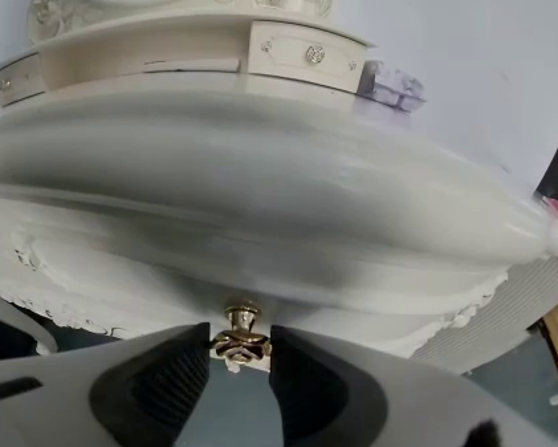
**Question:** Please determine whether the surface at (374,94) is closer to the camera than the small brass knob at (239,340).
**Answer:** No

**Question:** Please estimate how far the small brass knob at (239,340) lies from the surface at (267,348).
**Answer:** Around 16 mm.

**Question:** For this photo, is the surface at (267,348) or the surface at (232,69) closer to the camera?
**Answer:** That's the surface at (267,348).

